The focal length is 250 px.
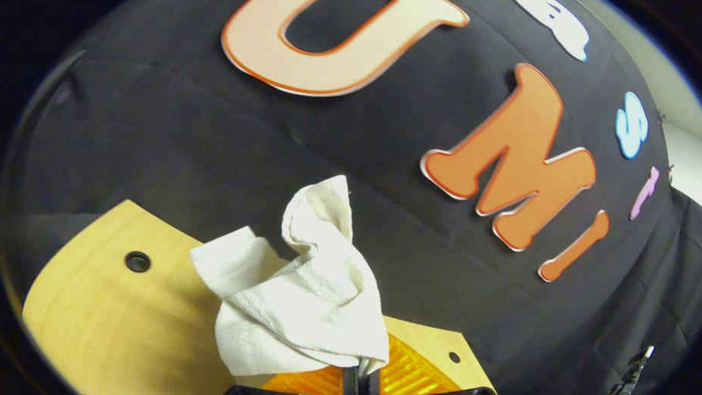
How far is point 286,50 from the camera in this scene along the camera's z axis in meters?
0.30

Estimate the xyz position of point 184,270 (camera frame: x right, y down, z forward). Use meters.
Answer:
(-0.360, 0.164, 0.413)

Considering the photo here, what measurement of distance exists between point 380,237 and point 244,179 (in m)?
0.30

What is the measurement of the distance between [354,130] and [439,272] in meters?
0.42

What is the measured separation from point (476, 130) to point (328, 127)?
241mm

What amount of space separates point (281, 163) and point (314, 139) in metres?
0.08

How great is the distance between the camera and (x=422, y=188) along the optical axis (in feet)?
1.39

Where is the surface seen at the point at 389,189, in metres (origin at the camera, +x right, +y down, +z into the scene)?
(0.067, -0.016, 0.429)

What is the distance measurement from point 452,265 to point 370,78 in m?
0.48

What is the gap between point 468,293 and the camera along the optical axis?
596 mm

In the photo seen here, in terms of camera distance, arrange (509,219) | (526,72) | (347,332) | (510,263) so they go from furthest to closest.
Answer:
(510,263) → (509,219) → (526,72) → (347,332)

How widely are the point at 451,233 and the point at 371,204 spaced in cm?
18.4

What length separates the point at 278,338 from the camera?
8.0cm

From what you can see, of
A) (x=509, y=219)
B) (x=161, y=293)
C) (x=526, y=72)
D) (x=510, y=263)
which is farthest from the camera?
(x=510, y=263)

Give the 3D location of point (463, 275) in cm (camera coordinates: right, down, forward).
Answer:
(28.9, 22.2, 54.9)

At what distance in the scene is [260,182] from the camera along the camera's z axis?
1.423 feet

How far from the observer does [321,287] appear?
0.10 m

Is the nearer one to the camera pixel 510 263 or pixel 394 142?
pixel 394 142

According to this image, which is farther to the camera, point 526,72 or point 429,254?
point 429,254

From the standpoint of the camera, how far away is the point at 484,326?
2.430 ft

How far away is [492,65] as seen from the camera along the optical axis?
29.5cm

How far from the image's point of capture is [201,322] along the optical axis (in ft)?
1.07

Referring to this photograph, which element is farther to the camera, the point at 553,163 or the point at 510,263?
the point at 510,263
